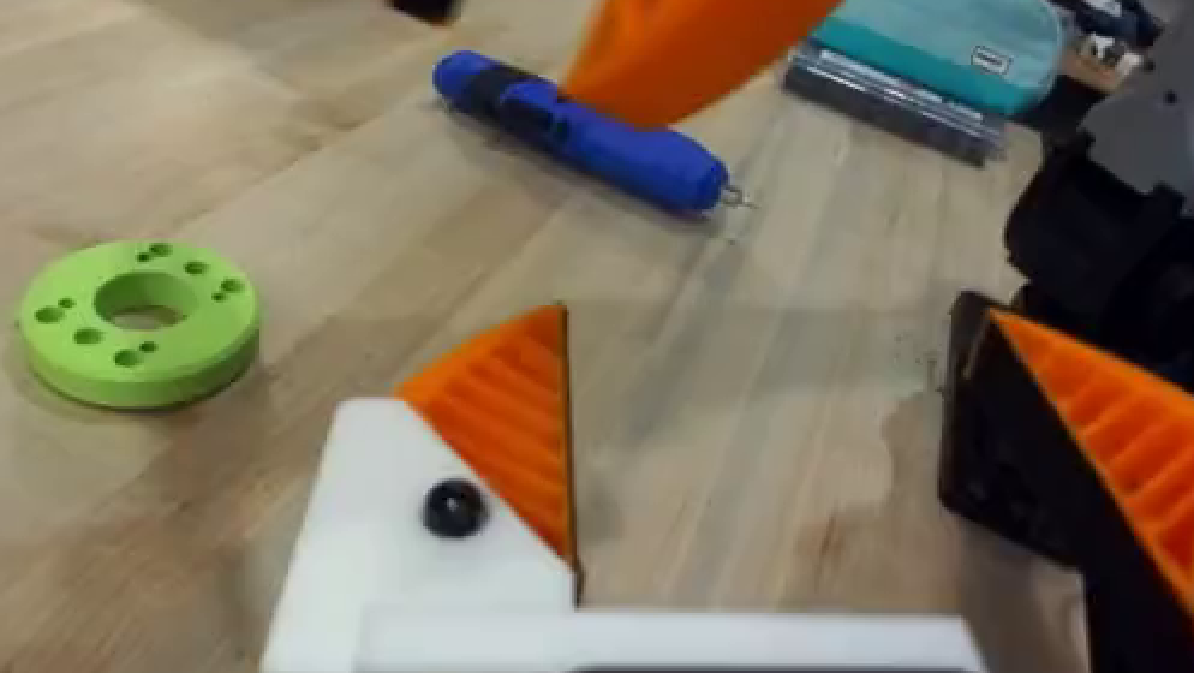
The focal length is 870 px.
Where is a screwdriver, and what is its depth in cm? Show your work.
Location: (654, 164)
Opposite edges: (439, 67), (746, 203)
Span in pixels = √((746 - 439)² + (203 - 67)²) = 336 px
Real span ≈ 22.6 cm
Distance from the camera = focal length × real span / span in pixels = 870 × 22.6 / 336 = 58.5 cm
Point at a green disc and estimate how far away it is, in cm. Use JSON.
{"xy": [135, 318], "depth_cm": 37.4}
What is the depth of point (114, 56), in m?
0.54
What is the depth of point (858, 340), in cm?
50.4
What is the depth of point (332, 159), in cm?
51.3
